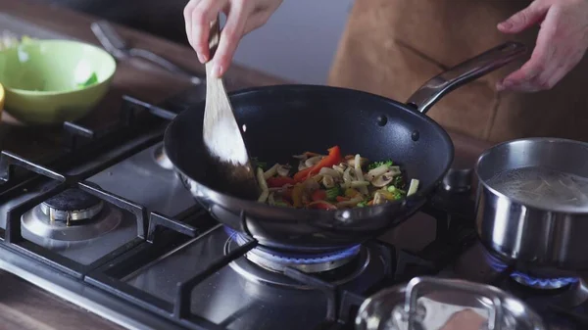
If I'm looking through this camera, how far away is the burner cap @ (72,206)? A rough figure will do.
5 ft.

Depth estimate for the wok pan @ (322,130), please. A rough figure will do.
5 ft.

What is the true 3D distance from the wok pan @ (322,130) to the burner cap @ (72,206)? A rough figure will do.
1 ft.

Give me the range from the camera to the spot at (72,281). A rough figure will do.
5 ft.

